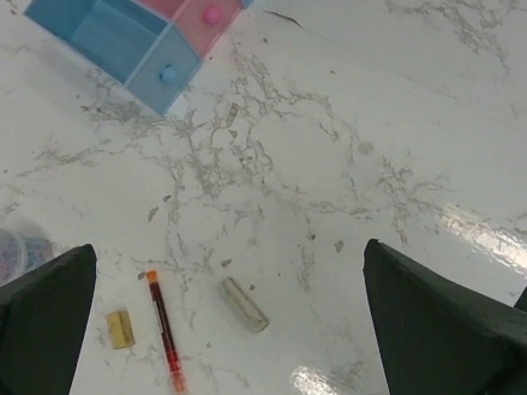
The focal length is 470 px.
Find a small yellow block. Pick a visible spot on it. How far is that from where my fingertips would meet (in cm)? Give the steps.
Where the fingertips would meet: pixel (227, 256), depth ≈ 14.9 cm
Small yellow block: pixel (120, 328), depth ≈ 42.9 cm
Ahead = object depth - fingertip depth = 42.9 - 14.9 = 28.0 cm
Right of the fingertips ≈ -10.1 cm
Down from the fingertips ≈ 10.1 cm
Total distance = √(ahead² + right² + down²) = √(28.0² + (-10.1)² + 10.1²) = 31.4 cm
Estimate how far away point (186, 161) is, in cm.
47.4
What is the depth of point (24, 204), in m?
0.513
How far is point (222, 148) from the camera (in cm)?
46.7
